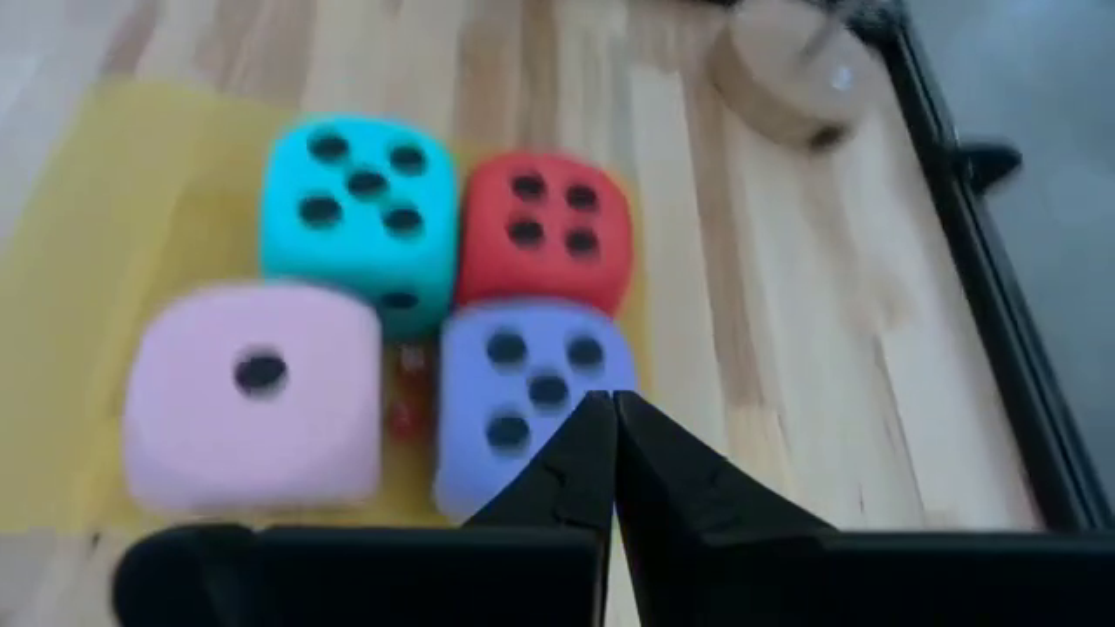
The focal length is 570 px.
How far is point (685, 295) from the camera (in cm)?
36.3
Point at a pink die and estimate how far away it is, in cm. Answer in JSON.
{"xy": [253, 384], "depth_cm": 19.3}
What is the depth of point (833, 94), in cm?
44.2
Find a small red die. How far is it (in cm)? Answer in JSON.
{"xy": [547, 215], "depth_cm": 25.5}
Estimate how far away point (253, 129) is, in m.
0.326
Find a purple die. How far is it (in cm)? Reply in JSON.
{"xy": [532, 350], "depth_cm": 22.6}
